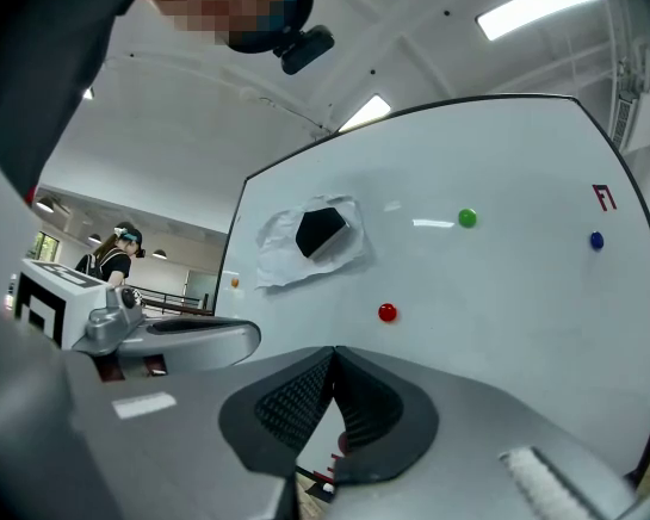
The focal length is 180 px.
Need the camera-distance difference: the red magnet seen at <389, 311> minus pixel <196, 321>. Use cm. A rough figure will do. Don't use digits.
fifteen centimetres
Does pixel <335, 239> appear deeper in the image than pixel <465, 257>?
yes
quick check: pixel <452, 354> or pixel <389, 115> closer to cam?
pixel <452, 354>
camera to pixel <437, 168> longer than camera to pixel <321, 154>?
no
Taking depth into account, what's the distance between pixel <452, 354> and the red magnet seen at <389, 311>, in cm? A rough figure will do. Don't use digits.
twelve centimetres
